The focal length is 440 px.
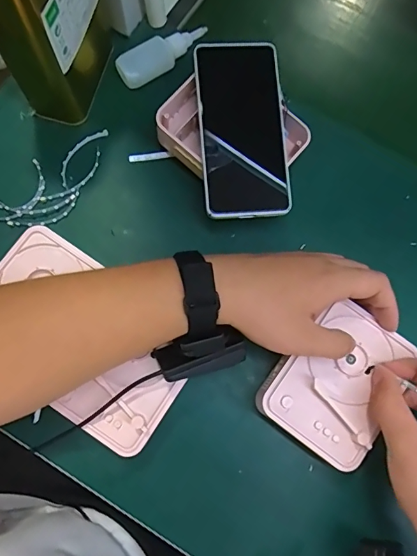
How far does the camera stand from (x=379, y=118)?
94.8 cm

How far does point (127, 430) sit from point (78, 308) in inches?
4.79

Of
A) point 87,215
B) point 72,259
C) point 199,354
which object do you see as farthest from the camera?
point 87,215

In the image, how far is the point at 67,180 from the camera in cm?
44.4

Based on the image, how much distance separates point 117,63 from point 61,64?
0.288 ft

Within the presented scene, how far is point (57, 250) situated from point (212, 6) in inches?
16.68

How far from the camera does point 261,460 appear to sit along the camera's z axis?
39.8 centimetres

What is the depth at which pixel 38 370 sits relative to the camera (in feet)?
0.977

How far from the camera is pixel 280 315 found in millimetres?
336

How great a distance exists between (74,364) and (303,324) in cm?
17.3

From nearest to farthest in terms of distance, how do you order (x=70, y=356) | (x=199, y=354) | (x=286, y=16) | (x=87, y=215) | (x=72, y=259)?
(x=70, y=356)
(x=199, y=354)
(x=72, y=259)
(x=87, y=215)
(x=286, y=16)

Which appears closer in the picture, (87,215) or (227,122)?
(227,122)

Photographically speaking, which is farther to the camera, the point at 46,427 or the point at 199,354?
the point at 46,427

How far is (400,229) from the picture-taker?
0.510 metres

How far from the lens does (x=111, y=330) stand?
307 mm

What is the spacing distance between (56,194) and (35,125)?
8.6 cm

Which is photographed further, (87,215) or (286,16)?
(286,16)

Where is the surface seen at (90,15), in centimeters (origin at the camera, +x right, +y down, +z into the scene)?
(-10.7, -23.8, 39.7)

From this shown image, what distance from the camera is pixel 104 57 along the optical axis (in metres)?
0.474

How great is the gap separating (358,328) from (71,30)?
0.359 metres

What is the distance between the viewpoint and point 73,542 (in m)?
0.392

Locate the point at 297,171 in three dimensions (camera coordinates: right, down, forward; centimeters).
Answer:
(10.7, -12.8, 52.3)

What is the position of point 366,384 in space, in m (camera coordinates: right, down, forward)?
(0.136, 0.092, 0.375)
